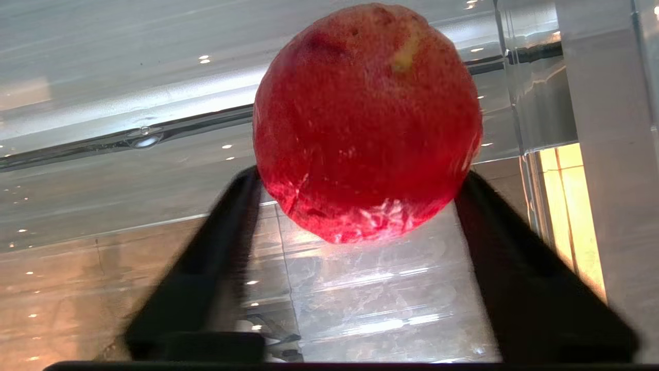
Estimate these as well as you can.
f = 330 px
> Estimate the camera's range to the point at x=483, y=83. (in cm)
21.3 cm
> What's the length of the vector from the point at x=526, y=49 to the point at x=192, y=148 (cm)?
22.5 cm
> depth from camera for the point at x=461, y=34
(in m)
0.189 m
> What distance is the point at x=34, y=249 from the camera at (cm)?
24.9 cm
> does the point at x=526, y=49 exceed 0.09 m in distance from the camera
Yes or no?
yes
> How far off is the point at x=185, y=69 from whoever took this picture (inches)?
7.0 in
